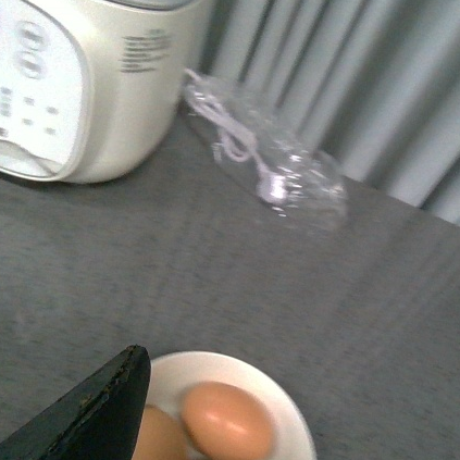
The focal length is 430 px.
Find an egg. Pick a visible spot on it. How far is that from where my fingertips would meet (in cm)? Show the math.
Where the fingertips would meet: at (316, 358), depth ~ 10.0 cm
Egg: at (227, 421), depth ~ 24.3 cm
Ahead = object depth - fingertip depth = 24.3 - 10.0 = 14.3 cm
Right of the fingertips ~ -3.9 cm
Down from the fingertips ~ 6.8 cm
Distance = sqrt(ahead**2 + right**2 + down**2) = sqrt(14.3**2 + (-3.9)**2 + 6.8**2) = 16.3 cm
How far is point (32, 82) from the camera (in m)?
0.284
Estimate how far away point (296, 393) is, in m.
0.327
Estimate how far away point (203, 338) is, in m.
0.326
